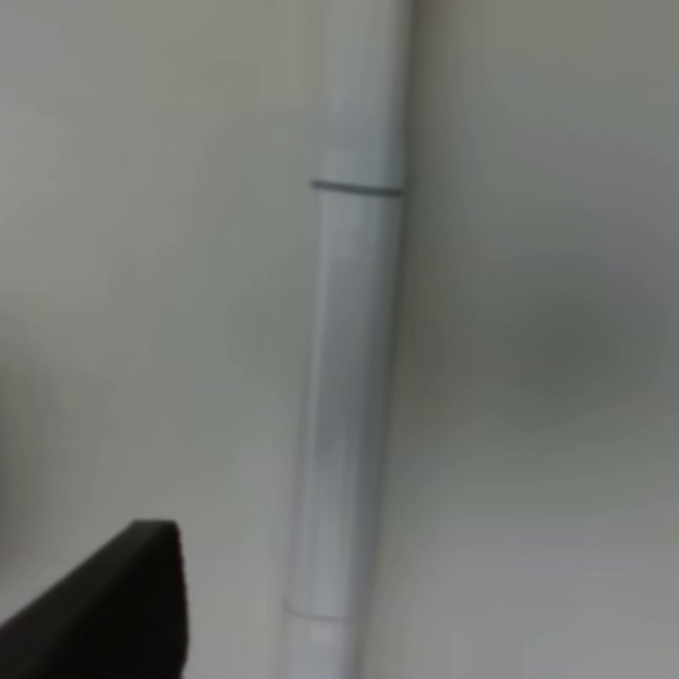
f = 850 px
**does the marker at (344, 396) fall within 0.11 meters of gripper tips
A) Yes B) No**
A

